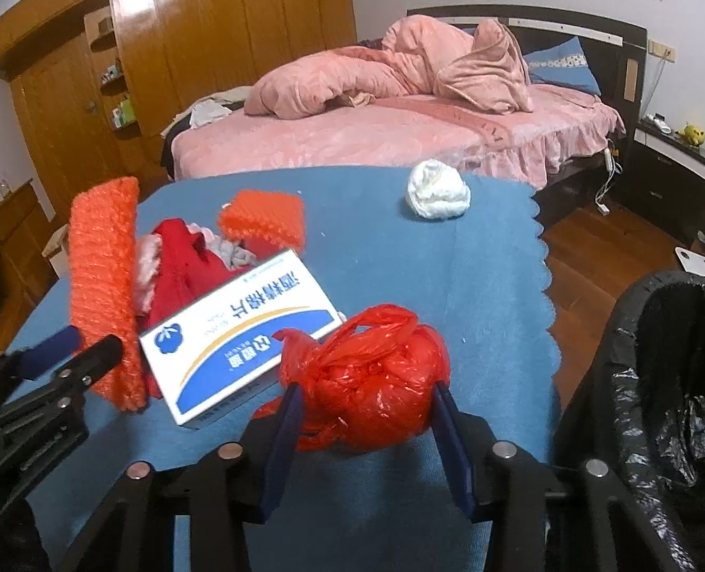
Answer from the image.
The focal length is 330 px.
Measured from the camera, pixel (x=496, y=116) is 30.8 in away.
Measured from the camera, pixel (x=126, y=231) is 6.0 in away.
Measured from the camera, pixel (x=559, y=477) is 2.3 in away.
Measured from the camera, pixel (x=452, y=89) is 31.7 in away.
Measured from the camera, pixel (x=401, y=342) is 4.4 in away.
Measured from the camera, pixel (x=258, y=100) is 39.8 in away.
